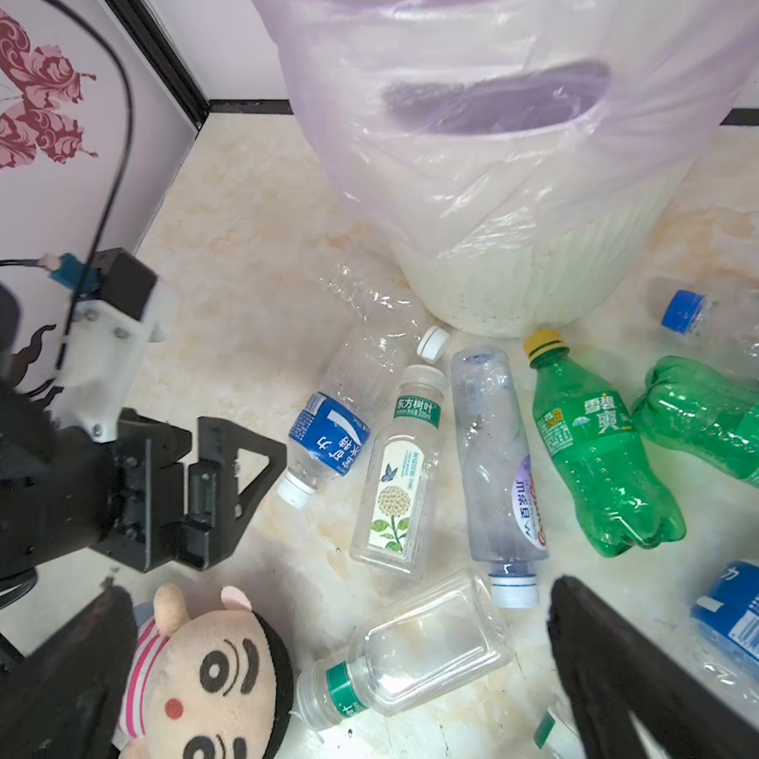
### If the gripper moved right, as seen from its wrist camera, would that carry it toward the green bottle seen at (625,504)?
Yes.

### If the robot visits the labelled bottle seen at (507,541) first and then the green bottle seen at (625,504), which way does it travel between them, right or left?
Right.

